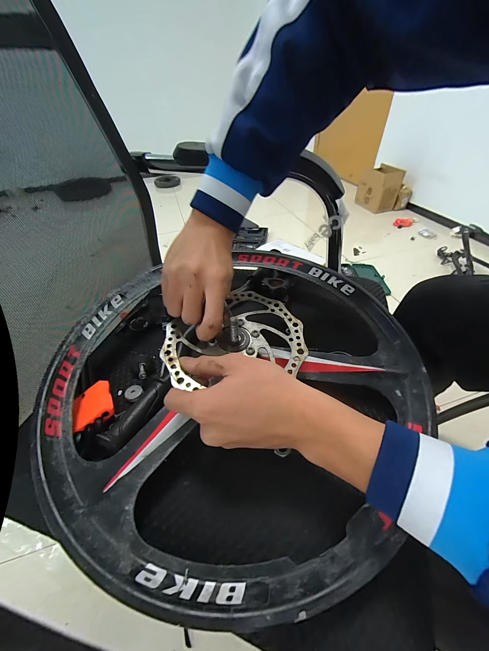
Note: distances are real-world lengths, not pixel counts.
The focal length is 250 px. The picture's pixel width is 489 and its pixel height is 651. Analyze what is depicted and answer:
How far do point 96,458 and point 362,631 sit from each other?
0.264 metres

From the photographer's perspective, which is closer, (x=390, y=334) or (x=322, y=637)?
(x=322, y=637)

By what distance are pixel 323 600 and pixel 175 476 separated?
0.484ft

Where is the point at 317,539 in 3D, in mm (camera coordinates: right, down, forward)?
(58, 171, 197)

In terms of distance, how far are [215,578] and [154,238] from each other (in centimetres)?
56.2

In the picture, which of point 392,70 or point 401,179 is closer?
point 392,70

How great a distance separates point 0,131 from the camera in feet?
1.179

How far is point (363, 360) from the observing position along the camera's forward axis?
0.290 m

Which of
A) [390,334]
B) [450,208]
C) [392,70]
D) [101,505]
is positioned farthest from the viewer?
[450,208]

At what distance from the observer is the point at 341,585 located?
0.542 feet

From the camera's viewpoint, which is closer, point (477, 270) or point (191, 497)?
point (191, 497)

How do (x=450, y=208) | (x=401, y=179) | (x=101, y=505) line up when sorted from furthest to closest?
(x=401, y=179)
(x=450, y=208)
(x=101, y=505)

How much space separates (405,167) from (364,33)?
186.2cm

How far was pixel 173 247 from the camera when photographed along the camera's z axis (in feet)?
0.870

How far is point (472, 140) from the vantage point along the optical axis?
117.5 cm

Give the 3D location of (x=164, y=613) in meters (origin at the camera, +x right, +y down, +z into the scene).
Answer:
(-0.051, 0.183, 0.157)

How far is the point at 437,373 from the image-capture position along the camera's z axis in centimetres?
37.8

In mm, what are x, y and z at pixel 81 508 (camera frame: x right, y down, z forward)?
(-133, 149, 201)

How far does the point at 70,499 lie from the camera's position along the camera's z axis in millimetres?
204

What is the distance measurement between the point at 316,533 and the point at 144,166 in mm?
564

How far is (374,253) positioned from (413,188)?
722 millimetres

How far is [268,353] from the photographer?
257 millimetres

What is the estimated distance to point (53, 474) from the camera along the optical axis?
212 millimetres
